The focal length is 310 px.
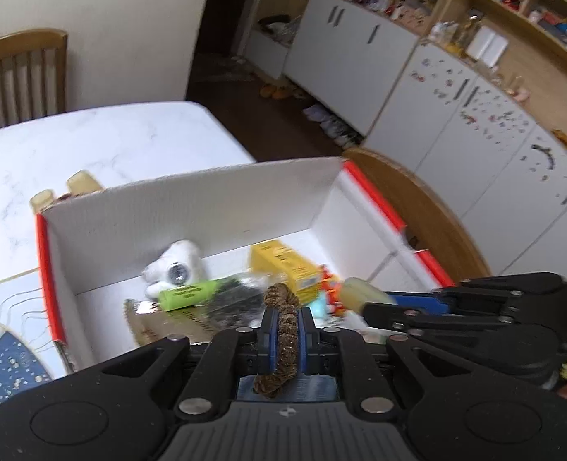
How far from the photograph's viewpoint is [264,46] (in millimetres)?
2432

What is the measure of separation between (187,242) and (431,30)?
6.156 ft

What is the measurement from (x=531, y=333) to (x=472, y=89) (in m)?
1.688

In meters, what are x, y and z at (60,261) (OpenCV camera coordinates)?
(-0.165, 0.022, 0.185)

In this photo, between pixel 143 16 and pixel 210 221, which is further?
pixel 143 16

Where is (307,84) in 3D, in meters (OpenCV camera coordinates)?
(0.185, -1.129, 2.204)

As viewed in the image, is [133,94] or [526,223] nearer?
[133,94]

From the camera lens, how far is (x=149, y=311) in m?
0.225

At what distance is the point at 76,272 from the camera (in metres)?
0.211

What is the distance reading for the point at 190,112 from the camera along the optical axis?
478 mm

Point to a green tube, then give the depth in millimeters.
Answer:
(191, 294), 233 millimeters

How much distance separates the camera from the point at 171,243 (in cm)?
25.9

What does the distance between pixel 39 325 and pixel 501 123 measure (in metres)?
1.808

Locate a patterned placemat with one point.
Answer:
[1, 337]

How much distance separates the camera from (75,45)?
2.433 feet

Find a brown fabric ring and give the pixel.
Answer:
(284, 333)

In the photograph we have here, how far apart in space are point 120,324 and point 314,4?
8.046 ft

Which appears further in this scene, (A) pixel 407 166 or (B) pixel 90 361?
(A) pixel 407 166

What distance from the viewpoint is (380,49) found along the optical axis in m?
1.643

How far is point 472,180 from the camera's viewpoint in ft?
4.805
